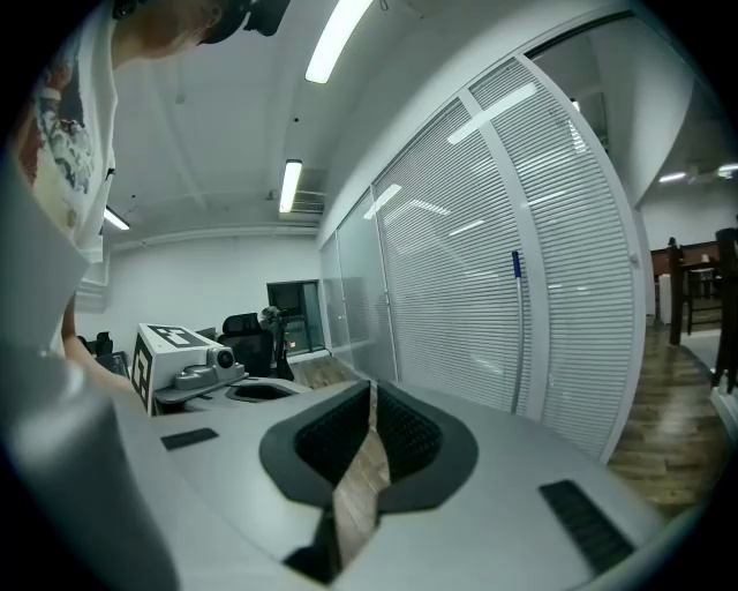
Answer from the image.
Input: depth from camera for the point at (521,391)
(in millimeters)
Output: ~719 mm
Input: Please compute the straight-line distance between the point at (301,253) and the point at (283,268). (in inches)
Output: ~22.9 in
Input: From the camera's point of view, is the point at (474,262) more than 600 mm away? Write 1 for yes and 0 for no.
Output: 1
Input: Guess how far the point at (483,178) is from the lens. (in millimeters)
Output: ~800 mm
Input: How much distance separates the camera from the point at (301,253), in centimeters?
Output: ~401.6 cm
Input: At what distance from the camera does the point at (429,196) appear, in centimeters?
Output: ~117.0 cm
